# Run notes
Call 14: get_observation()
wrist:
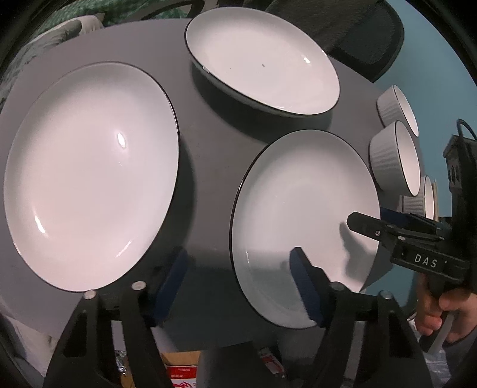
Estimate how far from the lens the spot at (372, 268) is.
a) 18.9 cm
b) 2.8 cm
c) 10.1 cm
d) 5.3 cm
a) 18.9 cm
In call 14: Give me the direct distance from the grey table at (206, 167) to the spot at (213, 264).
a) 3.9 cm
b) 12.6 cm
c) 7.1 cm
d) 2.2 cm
c) 7.1 cm
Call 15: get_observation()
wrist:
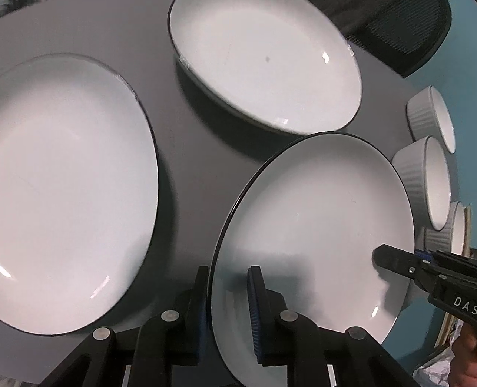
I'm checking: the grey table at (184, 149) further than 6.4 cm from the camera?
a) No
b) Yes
b) Yes
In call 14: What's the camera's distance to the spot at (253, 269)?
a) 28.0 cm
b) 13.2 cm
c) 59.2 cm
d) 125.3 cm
b) 13.2 cm
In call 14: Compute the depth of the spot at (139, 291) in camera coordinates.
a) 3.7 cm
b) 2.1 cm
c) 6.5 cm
c) 6.5 cm
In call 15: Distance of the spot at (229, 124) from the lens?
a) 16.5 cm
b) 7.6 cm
a) 16.5 cm
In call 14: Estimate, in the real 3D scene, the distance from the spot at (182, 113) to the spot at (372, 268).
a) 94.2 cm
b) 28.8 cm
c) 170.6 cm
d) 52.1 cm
b) 28.8 cm
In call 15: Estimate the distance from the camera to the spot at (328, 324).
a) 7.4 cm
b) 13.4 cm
b) 13.4 cm
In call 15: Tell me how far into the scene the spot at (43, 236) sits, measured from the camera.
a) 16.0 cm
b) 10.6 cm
b) 10.6 cm
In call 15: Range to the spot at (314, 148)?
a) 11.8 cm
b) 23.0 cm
a) 11.8 cm
